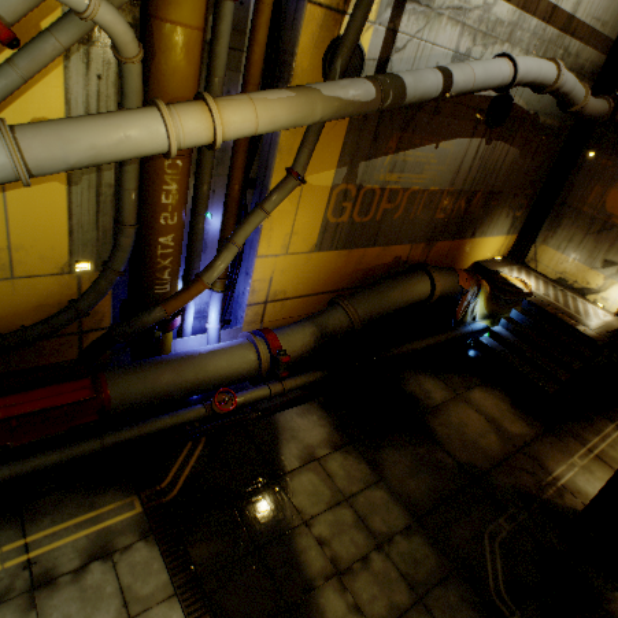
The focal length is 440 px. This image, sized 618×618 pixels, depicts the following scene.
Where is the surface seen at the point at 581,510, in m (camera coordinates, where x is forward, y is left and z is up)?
(6.95, -4.29, -3.14)

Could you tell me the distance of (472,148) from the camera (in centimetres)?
972

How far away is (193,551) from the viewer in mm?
5477

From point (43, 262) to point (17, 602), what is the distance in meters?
3.83

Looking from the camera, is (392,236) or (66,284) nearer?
(66,284)

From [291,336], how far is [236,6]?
17.1 feet

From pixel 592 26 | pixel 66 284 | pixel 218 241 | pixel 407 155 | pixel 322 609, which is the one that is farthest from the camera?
pixel 592 26

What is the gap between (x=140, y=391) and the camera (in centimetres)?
652

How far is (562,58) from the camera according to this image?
974 cm

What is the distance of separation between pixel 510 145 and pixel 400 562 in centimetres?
948

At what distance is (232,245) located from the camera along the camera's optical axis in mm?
6911

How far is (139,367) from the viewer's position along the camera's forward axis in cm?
665

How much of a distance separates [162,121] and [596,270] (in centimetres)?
1218

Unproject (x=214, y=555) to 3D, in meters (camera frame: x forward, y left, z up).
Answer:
(5.49, 1.13, -2.95)

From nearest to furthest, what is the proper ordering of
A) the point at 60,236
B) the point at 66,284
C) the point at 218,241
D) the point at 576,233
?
the point at 60,236
the point at 66,284
the point at 218,241
the point at 576,233

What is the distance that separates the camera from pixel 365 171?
8.26 m

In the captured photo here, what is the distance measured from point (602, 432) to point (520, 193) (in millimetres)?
6519

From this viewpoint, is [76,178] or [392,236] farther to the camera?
[392,236]

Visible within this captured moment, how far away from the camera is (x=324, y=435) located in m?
7.46

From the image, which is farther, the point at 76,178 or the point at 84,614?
the point at 76,178

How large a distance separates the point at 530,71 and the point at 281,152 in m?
4.73

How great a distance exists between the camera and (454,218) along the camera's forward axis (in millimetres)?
10896

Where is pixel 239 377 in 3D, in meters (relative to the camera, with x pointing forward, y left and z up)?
(7.52, 1.17, -1.13)
